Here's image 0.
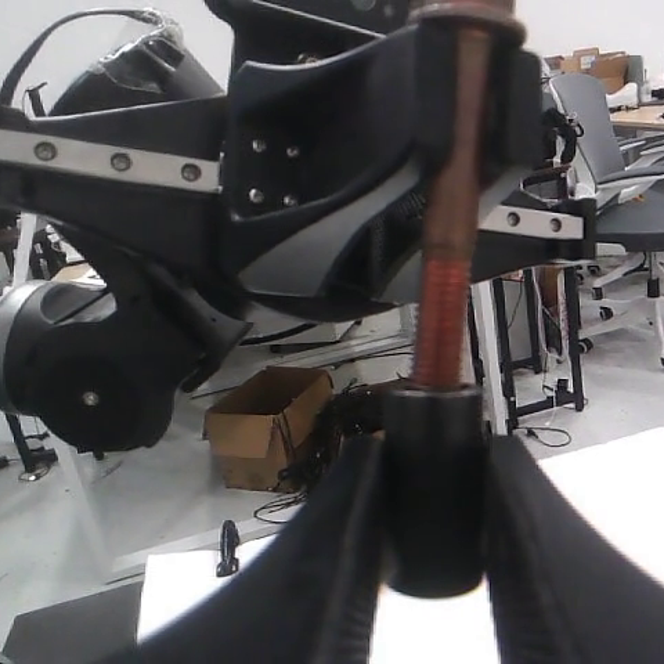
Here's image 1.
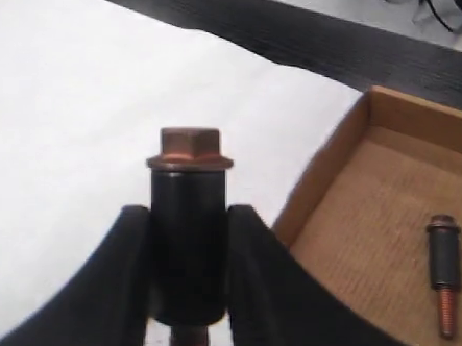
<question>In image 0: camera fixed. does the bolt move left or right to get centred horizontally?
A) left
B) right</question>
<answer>B)</answer>
